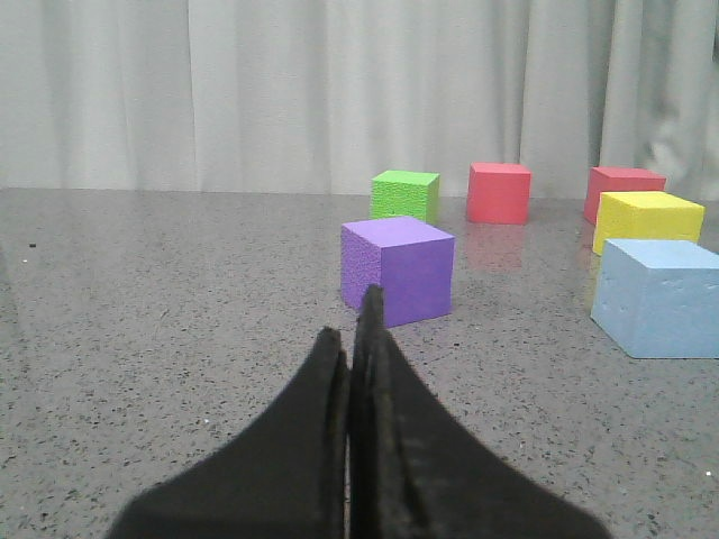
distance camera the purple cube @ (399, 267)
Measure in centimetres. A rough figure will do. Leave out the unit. 37
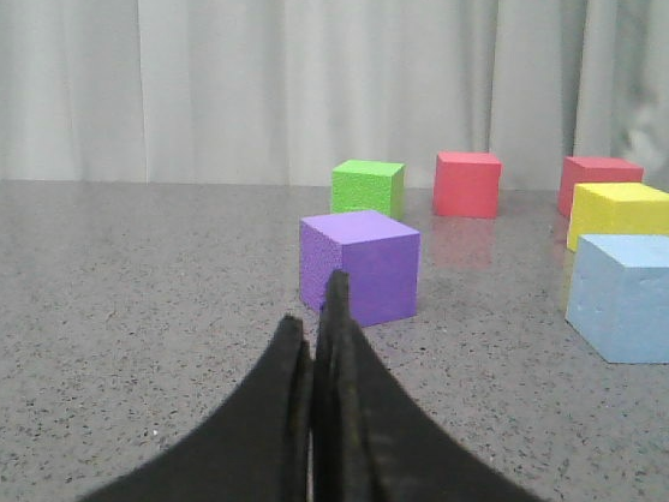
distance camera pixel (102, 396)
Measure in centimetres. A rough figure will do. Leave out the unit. 30
